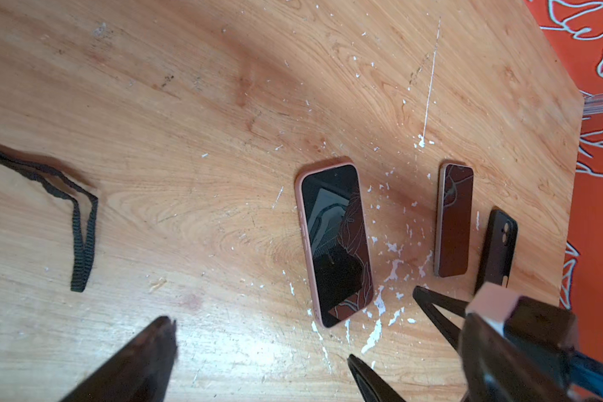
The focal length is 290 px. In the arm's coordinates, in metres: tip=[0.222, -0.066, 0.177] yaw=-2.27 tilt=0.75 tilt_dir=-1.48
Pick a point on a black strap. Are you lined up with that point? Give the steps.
Black strap: pixel (29, 169)
Spot straight below the gripper: (200, 240)
Error right in the image ≈ -0.103 m
Error up in the image ≈ 0.052 m
Image right, in the arm's axes = (cos(yaw), sin(yaw)) = (cos(-2.27), sin(-2.27)) = (-0.644, -0.765)
Image up, in the arm's axes = (-sin(yaw), cos(yaw)) = (0.765, -0.644)
Move = error right × image right + error up × image up = -0.103 × (-0.644, -0.765) + 0.052 × (0.765, -0.644) = (0.106, 0.045) m
Goal = tip + move = (0.222, -0.066) + (0.106, 0.045) = (0.328, -0.021) m
Length of the move = √(0.106² + 0.045²) = 0.115 m
Lined up (within 0.02 m)? 0.115 ≥ 0.02, so no
